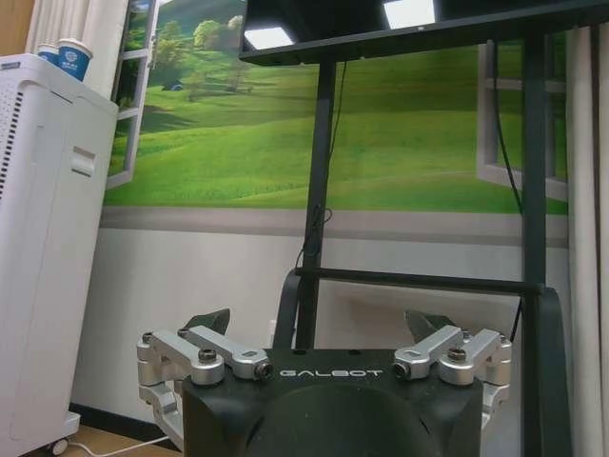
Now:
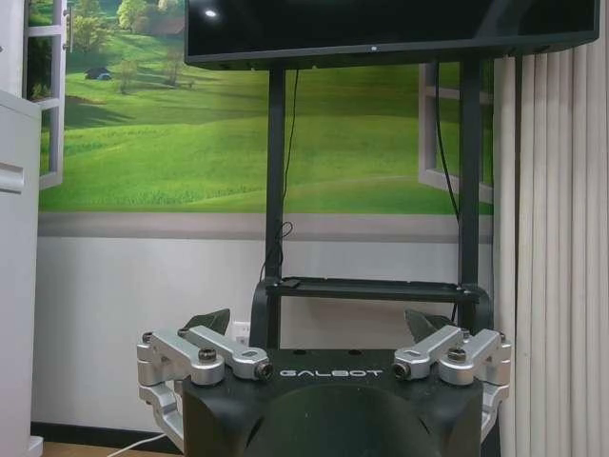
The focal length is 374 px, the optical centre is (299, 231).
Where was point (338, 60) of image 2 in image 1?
[385, 45]
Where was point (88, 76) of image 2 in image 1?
[164, 88]
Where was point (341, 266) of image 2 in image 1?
[386, 266]
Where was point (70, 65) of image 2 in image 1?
[152, 80]
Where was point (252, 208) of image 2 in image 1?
[297, 203]
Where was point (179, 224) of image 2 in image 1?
[227, 219]
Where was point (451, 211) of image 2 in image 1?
[515, 210]
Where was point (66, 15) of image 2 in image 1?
[153, 40]
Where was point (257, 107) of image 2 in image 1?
[309, 107]
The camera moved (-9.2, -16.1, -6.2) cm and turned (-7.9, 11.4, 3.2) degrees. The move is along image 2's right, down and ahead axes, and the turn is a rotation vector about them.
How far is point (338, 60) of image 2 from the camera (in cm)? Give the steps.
Match in image 1: (385, 45)
Lens distortion: small
Corrected for the turn = (385, 45) rotated by (7.9, -11.4, -3.2) degrees = (300, -22)
Disparity in y = -22 - 60 = -82 px
Pixels from centre = -22 - 231 = -253 px
Depth = (focal length × move down - pixels from centre × move ahead) / disparity = (374 × (-16.1) - (-253) × (-6.2)) / (-82) = (-6021.4 - 1568.6) / (-82) = -7590 / (-82) = 92.6 cm
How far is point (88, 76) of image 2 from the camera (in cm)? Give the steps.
Match in image 1: (164, 88)
Lens distortion: small
Corrected for the turn = (164, 88) rotated by (7.9, -11.4, -3.2) degrees = (47, 17)
Disparity in y = 17 - 76 = -59 px
Pixels from centre = 17 - 231 = -214 px
Depth = (focal length × move down - pixels from centre × move ahead) / disparity = (374 × (-16.1) - (-214) × (-6.2)) / (-59) = (-6021.4 - 1326.8) / (-59) = -7348.2 / (-59) = 124.5 cm
